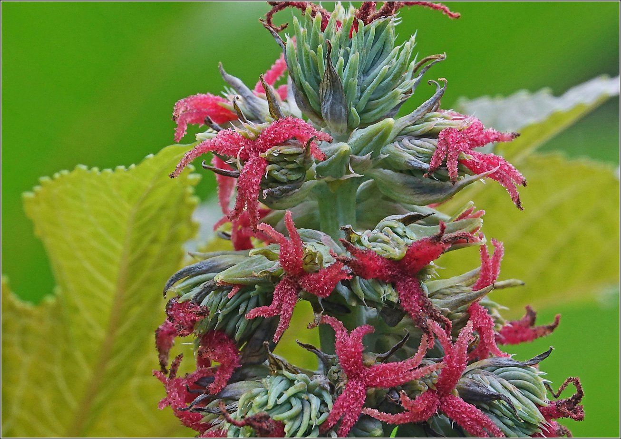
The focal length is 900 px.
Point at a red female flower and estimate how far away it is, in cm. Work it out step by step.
Pixel: (253, 157)
Edges: (172, 177), (314, 128)
Span in pixels = √((314 - 172)² + (177 - 128)²) = 150 px
Actual span ≈ 1.6 cm
Distance = focal length × actual span / span in pixels = 900 × 1.6 / 150 = 9.6 cm
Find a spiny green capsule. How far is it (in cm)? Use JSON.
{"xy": [233, 312], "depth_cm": 10.0}
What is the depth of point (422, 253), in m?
0.09
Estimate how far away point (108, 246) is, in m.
0.14
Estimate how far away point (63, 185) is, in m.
0.14
